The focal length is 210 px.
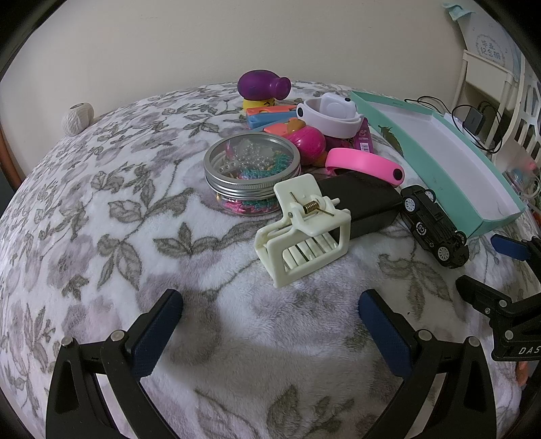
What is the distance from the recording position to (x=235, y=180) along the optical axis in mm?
122

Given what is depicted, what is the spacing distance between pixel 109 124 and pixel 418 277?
0.591 m

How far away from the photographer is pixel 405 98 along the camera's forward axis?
1.416 feet

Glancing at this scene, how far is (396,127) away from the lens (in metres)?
0.194

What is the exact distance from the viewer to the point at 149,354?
6.6 centimetres

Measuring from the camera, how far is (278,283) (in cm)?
11.1

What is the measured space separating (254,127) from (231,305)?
198 millimetres

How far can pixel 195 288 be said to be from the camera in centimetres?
11.5

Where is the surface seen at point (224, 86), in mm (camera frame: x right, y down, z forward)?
(-104, -339, 387)

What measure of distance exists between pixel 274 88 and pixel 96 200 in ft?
0.819

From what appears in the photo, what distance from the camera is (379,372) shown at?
0.266 ft

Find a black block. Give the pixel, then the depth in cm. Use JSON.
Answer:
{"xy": [365, 203], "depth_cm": 11.9}

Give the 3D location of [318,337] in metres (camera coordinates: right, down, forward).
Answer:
(0.025, 0.055, 0.097)

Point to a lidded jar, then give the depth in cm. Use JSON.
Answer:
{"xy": [251, 176], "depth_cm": 12.8}

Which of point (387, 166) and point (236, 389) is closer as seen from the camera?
point (236, 389)

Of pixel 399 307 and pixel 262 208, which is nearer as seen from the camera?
pixel 399 307

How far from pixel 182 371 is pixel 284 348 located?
56mm

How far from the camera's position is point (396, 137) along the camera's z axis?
0.202m

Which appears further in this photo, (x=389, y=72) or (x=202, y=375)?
(x=389, y=72)
